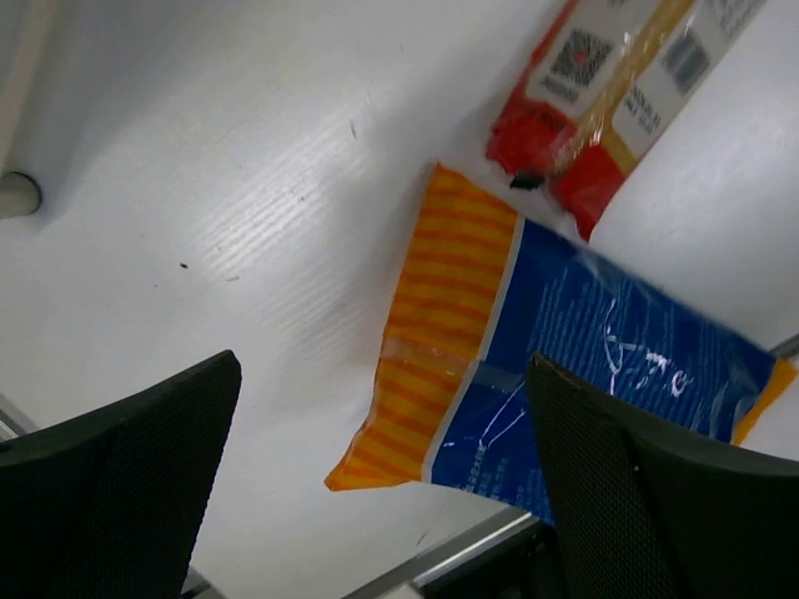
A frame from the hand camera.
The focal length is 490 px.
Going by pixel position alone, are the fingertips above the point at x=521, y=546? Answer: Yes.
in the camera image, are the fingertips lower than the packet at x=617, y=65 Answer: Yes.
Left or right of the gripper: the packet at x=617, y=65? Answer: Easy: right.
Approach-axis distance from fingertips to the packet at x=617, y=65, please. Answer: Around 161 millimeters to go.
